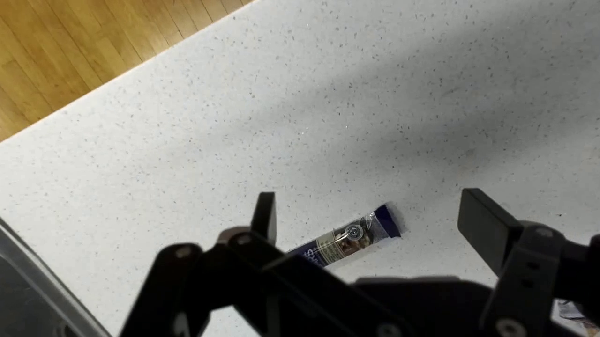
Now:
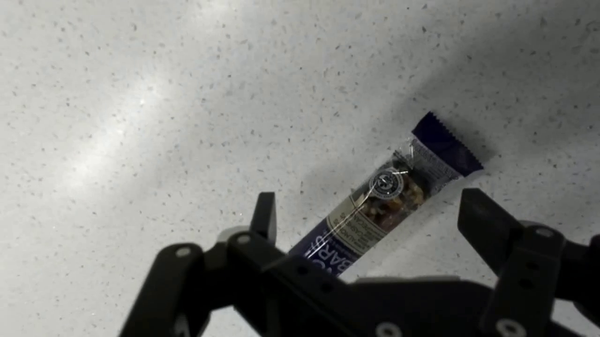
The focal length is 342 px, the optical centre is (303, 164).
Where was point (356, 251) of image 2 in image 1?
[327, 262]
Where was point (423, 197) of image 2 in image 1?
[369, 243]
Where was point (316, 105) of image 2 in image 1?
[331, 183]
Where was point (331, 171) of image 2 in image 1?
[326, 216]
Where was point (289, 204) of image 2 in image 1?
[297, 227]
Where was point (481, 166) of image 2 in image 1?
[399, 235]
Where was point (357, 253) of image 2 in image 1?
[327, 263]
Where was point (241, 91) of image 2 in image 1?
[294, 165]
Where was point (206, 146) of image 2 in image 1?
[263, 186]
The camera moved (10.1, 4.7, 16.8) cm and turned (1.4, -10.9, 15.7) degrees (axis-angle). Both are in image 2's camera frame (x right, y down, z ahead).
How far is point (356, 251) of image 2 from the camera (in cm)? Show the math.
Same point in image 1: (327, 262)
Lens distortion: small
With the camera's turn undone = (327, 262) rotated by (-1.4, 10.9, -15.7) degrees = (422, 255)
Shift in x = 422 - 356 = 66 px
Pixels from centre = 422 - 303 = 119 px
Depth = (focal length × move right - pixels from centre × move ahead) / shift = (342 × 10.1 - 119 × 16.8) / 66 = (3454.2 - 1999.2) / 66 = 1455 / 66 = 22.0 cm
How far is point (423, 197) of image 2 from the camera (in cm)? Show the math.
Same point in image 1: (369, 243)
Lens distortion: small
With the camera's turn undone = (369, 243) rotated by (-1.4, 10.9, -15.7) degrees = (462, 226)
Shift in x = 462 - 423 = 39 px
Pixels from centre = 462 - 303 = 159 px
Depth = (focal length × move right - pixels from centre × move ahead) / shift = (342 × 10.1 - 159 × 16.8) / 39 = (3454.2 - 2671.2) / 39 = 783 / 39 = 20.1 cm
